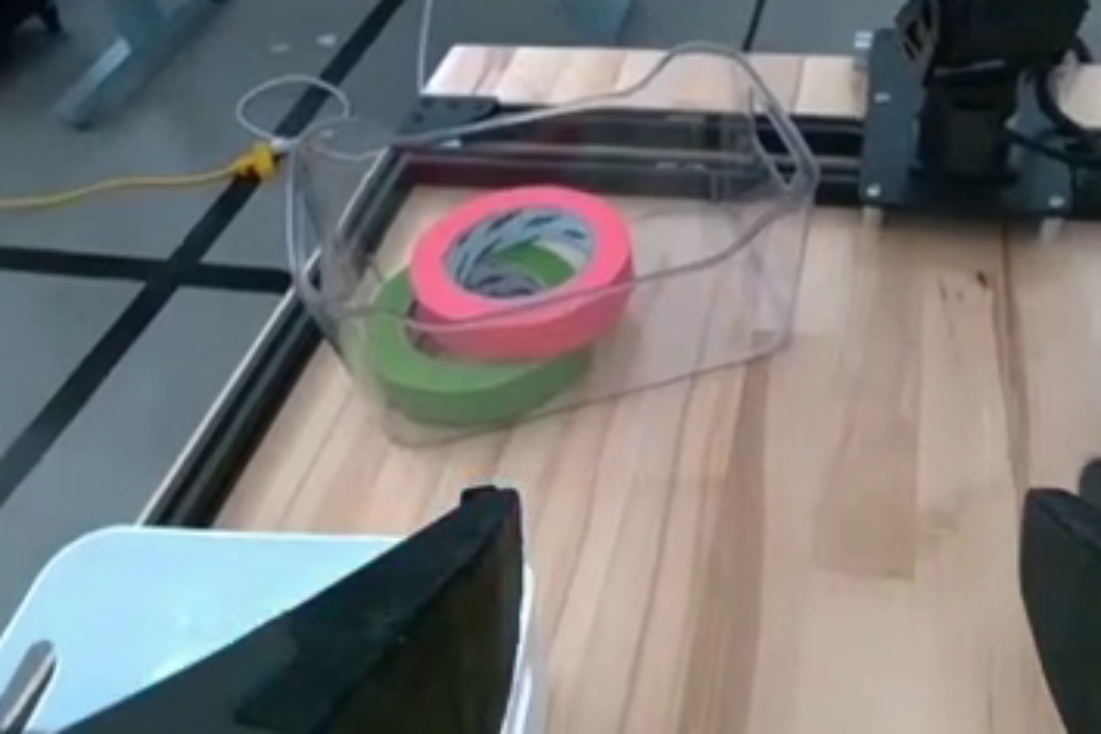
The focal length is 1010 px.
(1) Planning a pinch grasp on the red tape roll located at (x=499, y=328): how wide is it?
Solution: 120 mm.
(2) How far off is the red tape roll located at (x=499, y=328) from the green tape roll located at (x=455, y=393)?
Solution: 41 mm.
